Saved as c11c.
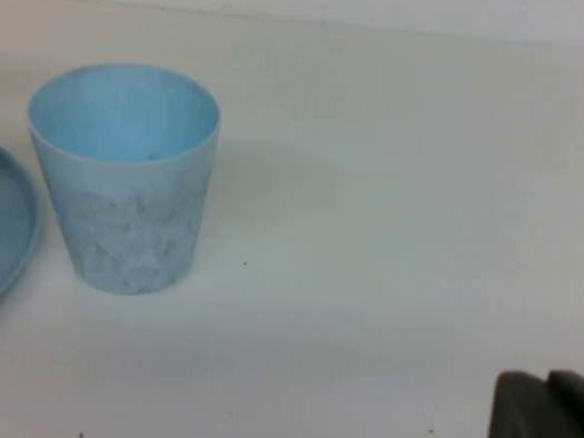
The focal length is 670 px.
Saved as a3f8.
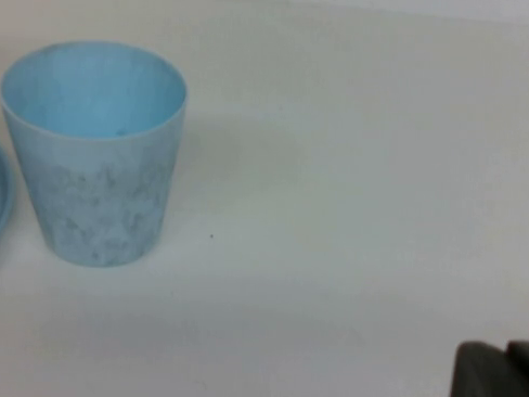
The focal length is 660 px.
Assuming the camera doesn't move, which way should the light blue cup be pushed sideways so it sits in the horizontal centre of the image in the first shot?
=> Right.
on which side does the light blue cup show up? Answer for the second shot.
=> Left.
